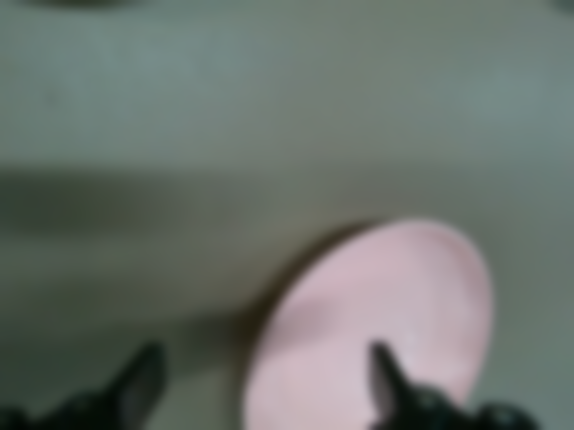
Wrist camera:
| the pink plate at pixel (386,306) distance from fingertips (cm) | 11.0 |
